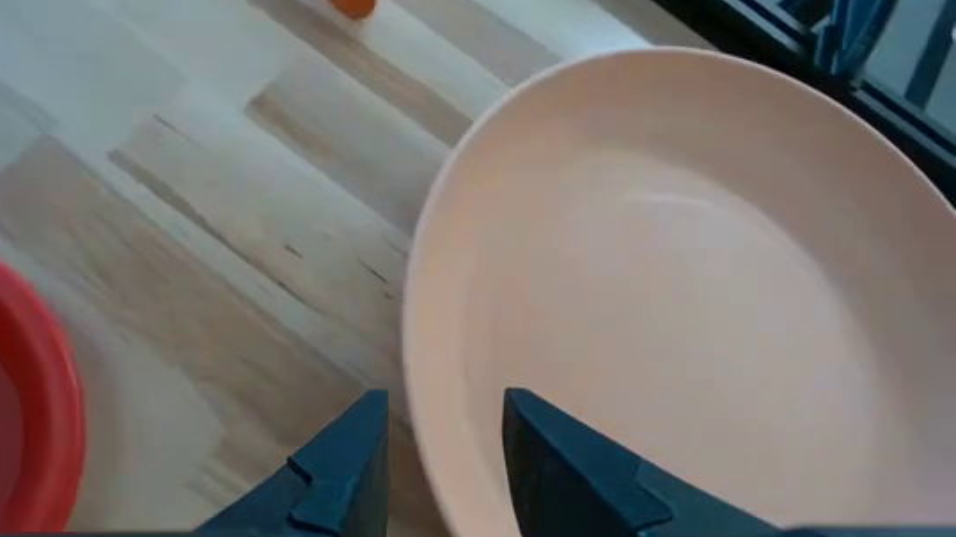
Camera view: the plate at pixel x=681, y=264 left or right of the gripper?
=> right
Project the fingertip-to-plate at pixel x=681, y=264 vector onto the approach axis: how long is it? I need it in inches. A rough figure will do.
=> 6 in
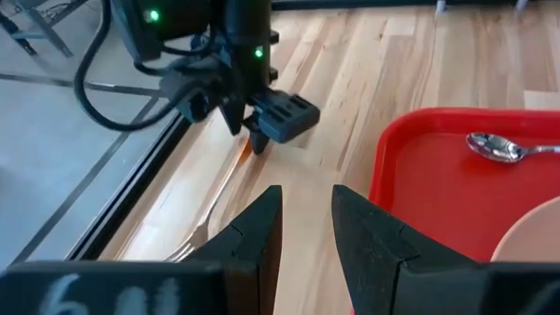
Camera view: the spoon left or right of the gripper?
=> right
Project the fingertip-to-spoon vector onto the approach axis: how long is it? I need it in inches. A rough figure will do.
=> 7 in
